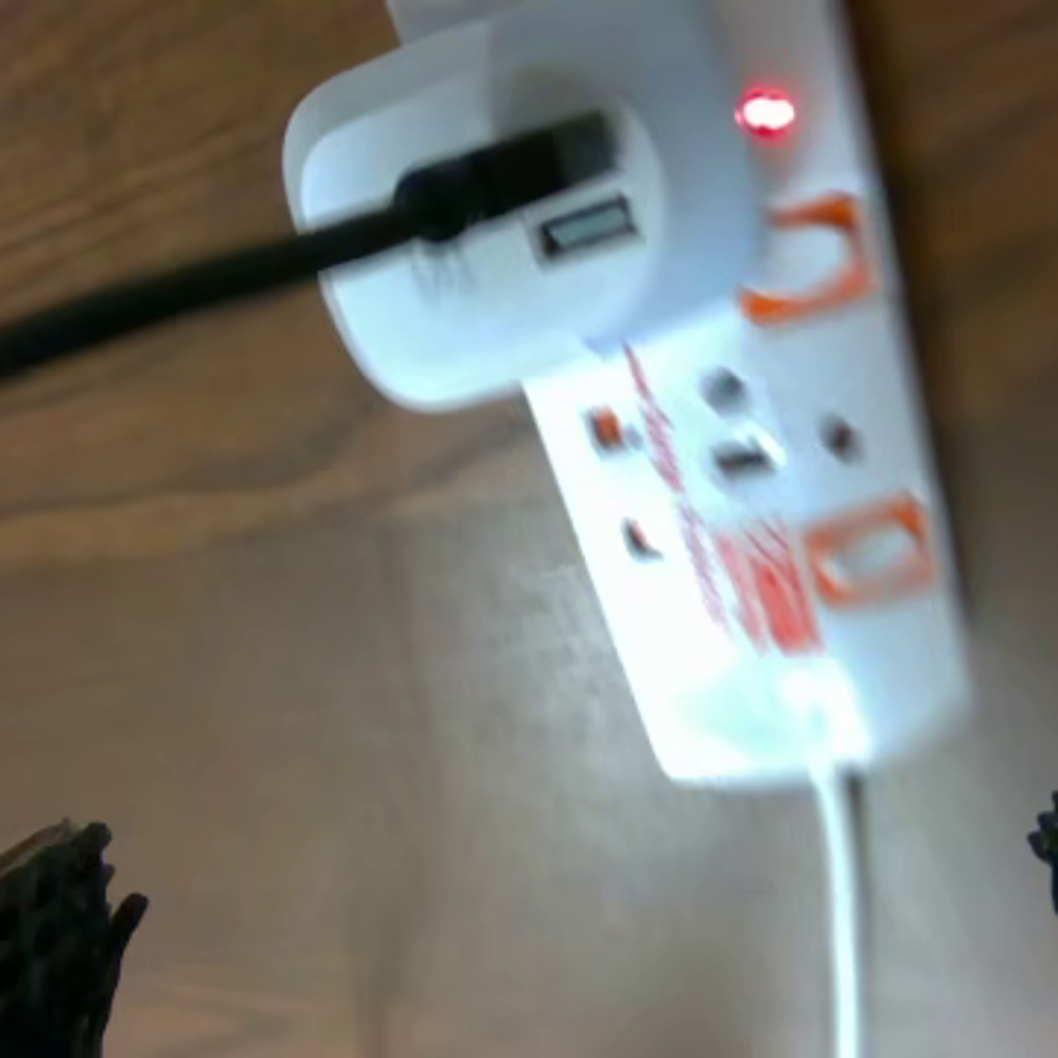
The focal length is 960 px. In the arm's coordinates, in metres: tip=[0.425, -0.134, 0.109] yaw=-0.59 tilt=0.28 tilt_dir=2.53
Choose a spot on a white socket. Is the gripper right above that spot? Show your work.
White socket: pixel (774, 442)
Going straight down, the gripper lands at: (683, 515)
Error right in the image ≈ 0.015 m
Error up in the image ≈ 0.016 m
Image right, in the arm's axes = (cos(yaw), sin(yaw)) = (cos(-0.59), sin(-0.59)) = (0.831, -0.556)
Image up, in the arm's axes = (-sin(yaw), cos(yaw)) = (0.556, 0.831)
Move = error right × image right + error up × image up = 0.015 × (0.831, -0.556) + 0.016 × (0.556, 0.831) = (0.021, 0.005) m
Target = tip + move = (0.425, -0.134) + (0.021, 0.005) = (0.446, -0.129) m
Distance to move = √(0.021² + 0.005²) = 0.022 m
Lined up (within 0.02 m)? 0.022 ≥ 0.02, so no
